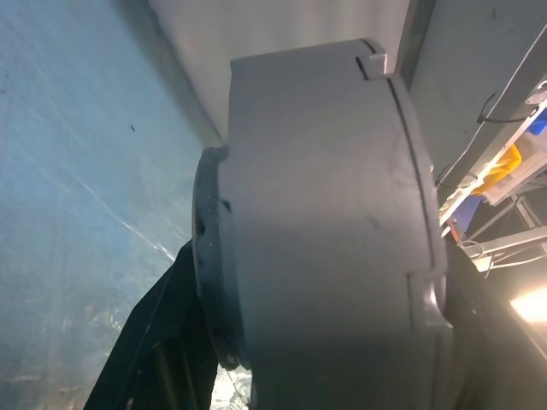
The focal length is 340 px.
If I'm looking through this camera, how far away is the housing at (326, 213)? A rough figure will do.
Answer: 6 centimetres
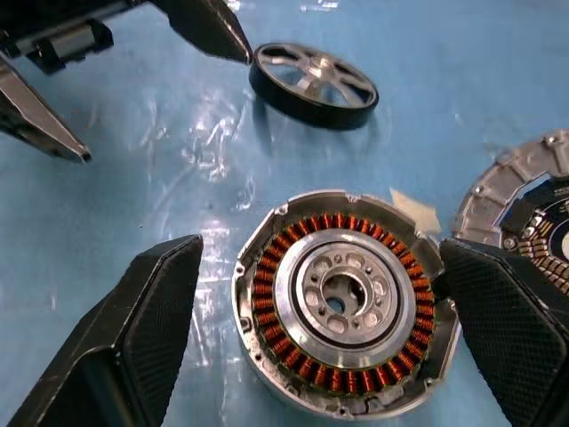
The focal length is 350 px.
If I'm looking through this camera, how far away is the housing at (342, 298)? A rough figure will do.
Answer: 15 centimetres
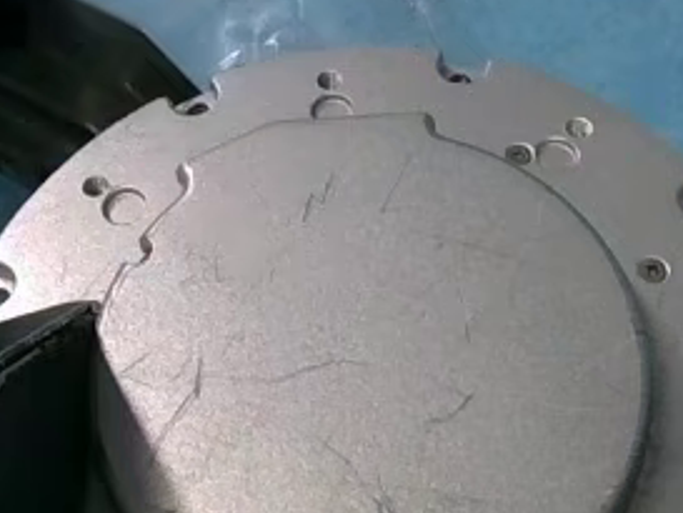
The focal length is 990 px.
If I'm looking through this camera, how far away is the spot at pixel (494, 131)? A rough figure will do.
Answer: 11 centimetres
